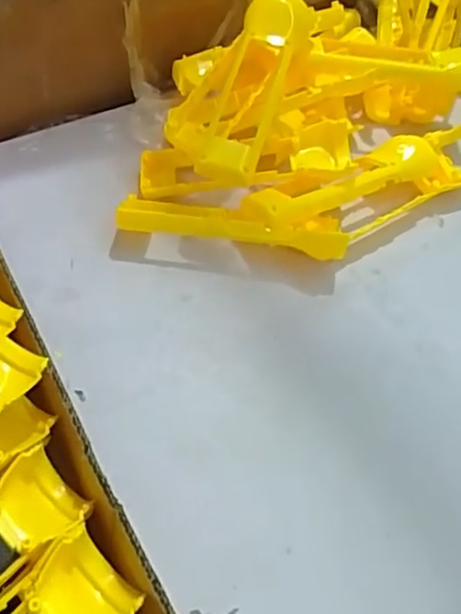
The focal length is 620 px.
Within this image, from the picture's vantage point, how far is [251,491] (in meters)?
0.374

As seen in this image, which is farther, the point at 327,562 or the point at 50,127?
the point at 50,127

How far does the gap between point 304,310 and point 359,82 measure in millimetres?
199

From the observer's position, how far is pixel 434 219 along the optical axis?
1.670 ft

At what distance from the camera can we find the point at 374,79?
50.2 cm

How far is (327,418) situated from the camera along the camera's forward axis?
1.307ft

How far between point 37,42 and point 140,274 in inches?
7.82

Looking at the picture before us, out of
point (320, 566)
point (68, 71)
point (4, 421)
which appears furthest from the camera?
point (68, 71)

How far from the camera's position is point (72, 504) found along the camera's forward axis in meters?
0.386

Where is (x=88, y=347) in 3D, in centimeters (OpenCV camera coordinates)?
(-9.3, 2.6, 40.7)

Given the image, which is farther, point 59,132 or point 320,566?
point 59,132

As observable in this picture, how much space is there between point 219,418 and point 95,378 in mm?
82

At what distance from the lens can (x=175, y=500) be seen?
14.42 inches

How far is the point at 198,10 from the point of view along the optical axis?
536 mm

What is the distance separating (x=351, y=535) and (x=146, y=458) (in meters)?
0.124

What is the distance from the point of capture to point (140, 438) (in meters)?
0.383

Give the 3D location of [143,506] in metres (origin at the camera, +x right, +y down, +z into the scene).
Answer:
(-0.050, 0.112, 0.362)

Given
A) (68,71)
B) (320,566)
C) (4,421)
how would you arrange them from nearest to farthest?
(320,566)
(4,421)
(68,71)

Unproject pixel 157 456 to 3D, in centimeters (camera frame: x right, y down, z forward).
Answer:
(-4.4, 8.8, 37.8)

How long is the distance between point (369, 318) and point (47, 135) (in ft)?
0.997

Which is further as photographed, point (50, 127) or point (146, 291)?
point (50, 127)

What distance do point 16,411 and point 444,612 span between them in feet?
0.904

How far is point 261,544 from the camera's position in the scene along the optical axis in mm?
360
